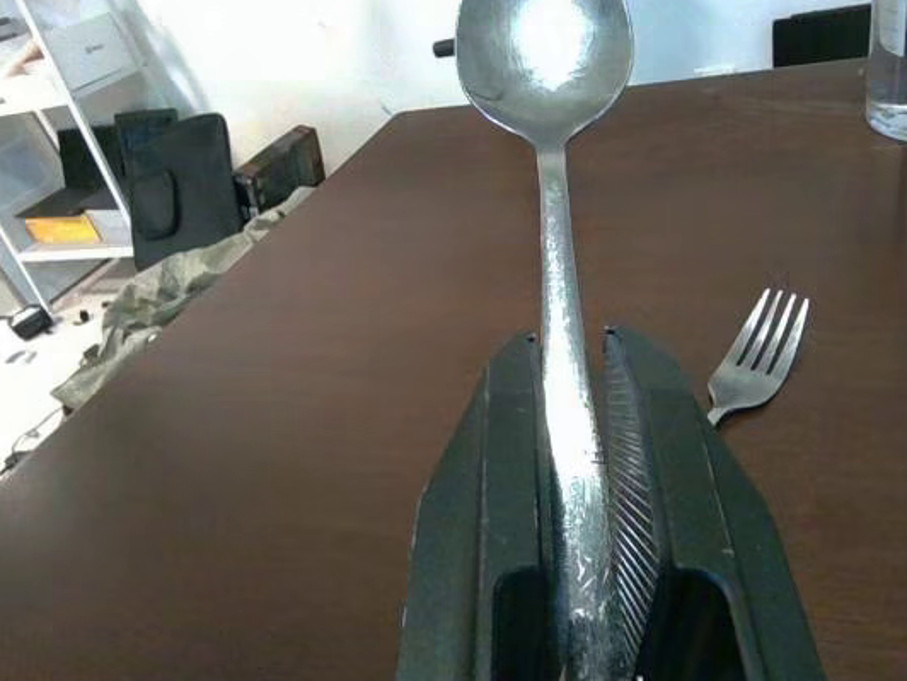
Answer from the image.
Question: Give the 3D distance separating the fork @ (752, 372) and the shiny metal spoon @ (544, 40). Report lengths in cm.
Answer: ~15.3 cm

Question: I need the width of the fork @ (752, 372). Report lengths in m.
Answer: 0.022 m wide.

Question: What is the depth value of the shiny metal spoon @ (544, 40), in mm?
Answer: Estimated at 142 mm.

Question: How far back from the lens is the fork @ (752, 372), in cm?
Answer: I'd estimate 24.1 cm.

